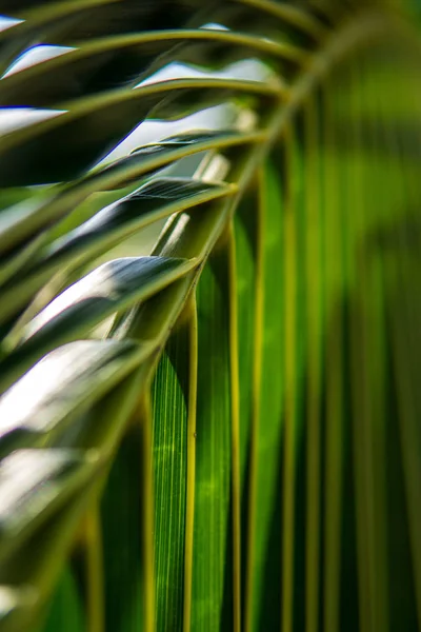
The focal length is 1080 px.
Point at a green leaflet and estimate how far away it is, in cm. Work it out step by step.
Pixel: (213, 458)
Edge pixels: (213, 629), (222, 247)
Apparent size = √((222 − 213)² + (629 − 247)²) = 382 px
Real size ≈ 32.0 cm
Distance from the camera = focal length × real size ÷ apparent size = 1080 × 32.0 ÷ 382 = 90.5 cm
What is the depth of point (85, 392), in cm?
74.0
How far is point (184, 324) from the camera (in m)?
0.858
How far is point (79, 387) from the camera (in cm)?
74.1
